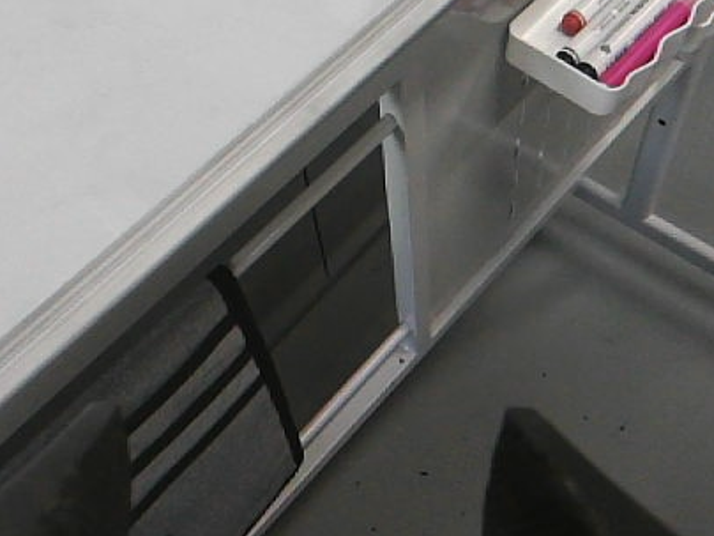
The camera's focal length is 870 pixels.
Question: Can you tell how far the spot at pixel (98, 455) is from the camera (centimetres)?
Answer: 9.6 cm

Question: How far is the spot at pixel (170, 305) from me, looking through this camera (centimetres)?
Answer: 43.7 cm

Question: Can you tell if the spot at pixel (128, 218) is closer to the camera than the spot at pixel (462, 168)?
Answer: yes

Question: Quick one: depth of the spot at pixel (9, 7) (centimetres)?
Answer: 29.0 cm

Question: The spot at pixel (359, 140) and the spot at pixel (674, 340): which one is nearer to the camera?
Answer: the spot at pixel (359, 140)

